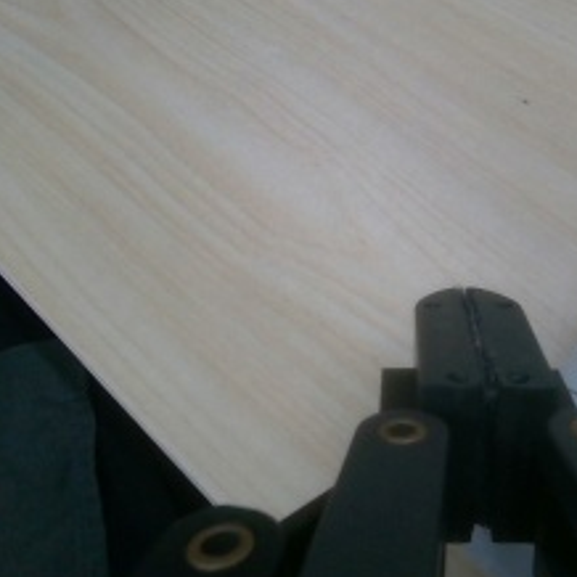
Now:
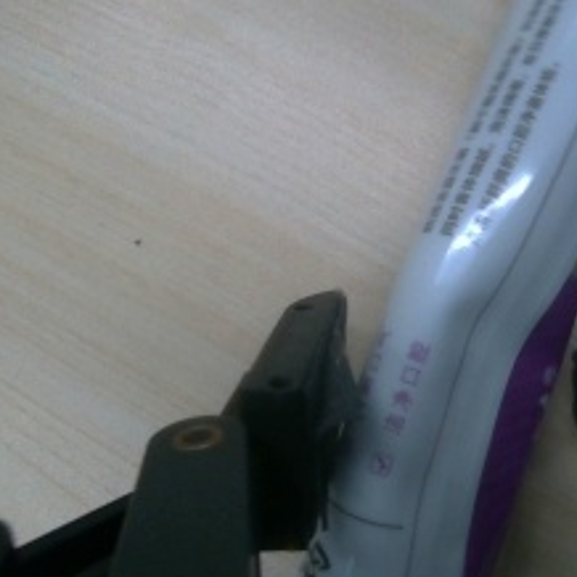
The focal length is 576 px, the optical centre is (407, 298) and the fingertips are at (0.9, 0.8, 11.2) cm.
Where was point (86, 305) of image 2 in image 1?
[476, 136]
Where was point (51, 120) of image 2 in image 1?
[470, 17]
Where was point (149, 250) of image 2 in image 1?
[533, 108]
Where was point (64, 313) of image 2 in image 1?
[459, 139]
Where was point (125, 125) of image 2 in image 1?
[525, 28]
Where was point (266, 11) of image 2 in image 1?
out of view
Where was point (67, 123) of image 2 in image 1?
[481, 20]
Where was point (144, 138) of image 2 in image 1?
[538, 37]
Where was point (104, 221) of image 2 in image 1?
[500, 83]
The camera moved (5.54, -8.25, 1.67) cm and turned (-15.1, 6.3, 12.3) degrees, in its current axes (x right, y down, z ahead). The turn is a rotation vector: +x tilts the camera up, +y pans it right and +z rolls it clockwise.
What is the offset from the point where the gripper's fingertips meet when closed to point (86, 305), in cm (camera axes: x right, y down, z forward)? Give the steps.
Same point in image 1: (476, 136)
Lens distortion: small
Without the rotation = (476, 136) rotated by (15.1, -6.3, -12.3) degrees = (359, -49)
Parallax in y = -49 - 305 = -354 px
Pixels from centre = -49 - 298 = -347 px
Depth = (focal length * move down - pixels from centre * move ahead) / parallax = (576 * (-8.25) - (-347) * 1.67) / (-354) = (-4752 - (-579.49)) / (-354) = -4172.51 / (-354) = 11.8 cm
Right of the camera = (x - centre x) * depth / focal length = (86 - 407) * 11.8 / 576 = -6.6 cm
Down from the camera = (y - centre y) * depth / focal length = (305 - 298) * 11.8 / 576 = 0.1 cm
From the fingertips = (right, down, depth) - fingertips = (-6.6, 0.1, 11.8) - (0.9, 0.8, 11.2) = (-7.5, -0.7, 0.6) cm
Between the fingers? no
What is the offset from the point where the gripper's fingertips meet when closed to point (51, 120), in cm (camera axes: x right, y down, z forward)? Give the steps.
Same point in image 1: (470, 17)
Lens distortion: small
Without the rotation = (470, 17) rotated by (15.1, -6.3, -12.3) degrees = (321, -205)
Parallax in y = -205 - 120 = -325 px
Pixels from centre = -205 - 298 = -503 px
Depth = (focal length * move down - pixels from centre * move ahead) / parallax = (576 * (-8.25) - (-503) * 1.67) / (-325) = (-4752 - (-840.01)) / (-325) = -3911.99 / (-325) = 12.0 cm
Right of the camera = (x - centre x) * depth / focal length = (51 - 407) * 12.0 / 576 = -7.4 cm
Down from the camera = (y - centre y) * depth / focal length = (120 - 298) * 12.0 / 576 = -3.7 cm
From the fingertips = (right, down, depth) - fingertips = (-7.4, -3.7, 12.0) - (0.9, 0.8, 11.2) = (-8.3, -4.5, 0.8) cm
Between the fingers? no
